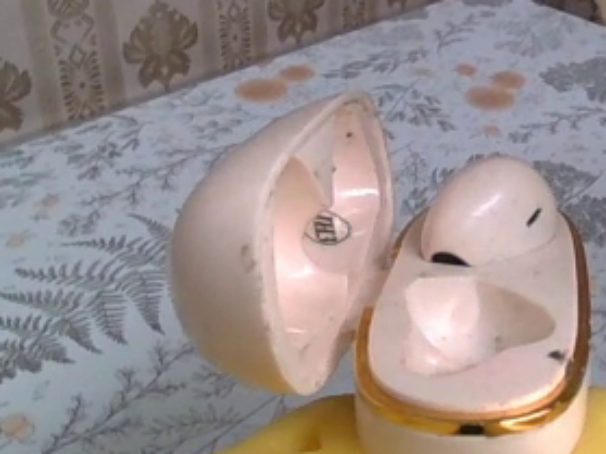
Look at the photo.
### Depth to the surface at 526,22, please.
Options: 3131 mm | 1980 mm | 792 mm | 1252 mm
792 mm

### Looking at this photo, would you say the surface at 313,355 is nearer to the camera than the surface at 166,187?
Options: Yes | No
Yes

### Which is nearest the camera out of the surface at 83,392 and the surface at 322,72?
Options: the surface at 83,392 | the surface at 322,72
the surface at 83,392

